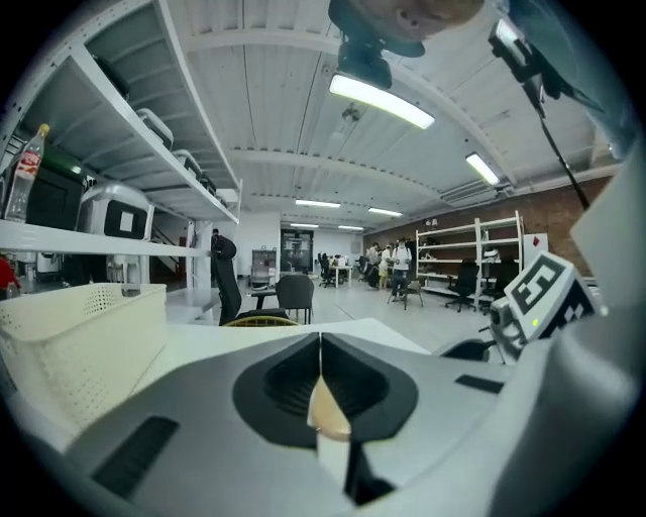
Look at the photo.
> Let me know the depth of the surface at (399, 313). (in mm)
Approximately 2568mm
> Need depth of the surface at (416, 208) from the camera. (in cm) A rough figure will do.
Approximately 430cm
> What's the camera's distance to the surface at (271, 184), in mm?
Approximately 3491mm
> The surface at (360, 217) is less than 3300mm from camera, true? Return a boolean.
False
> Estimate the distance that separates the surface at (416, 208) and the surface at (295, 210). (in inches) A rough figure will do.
Approximately 153in
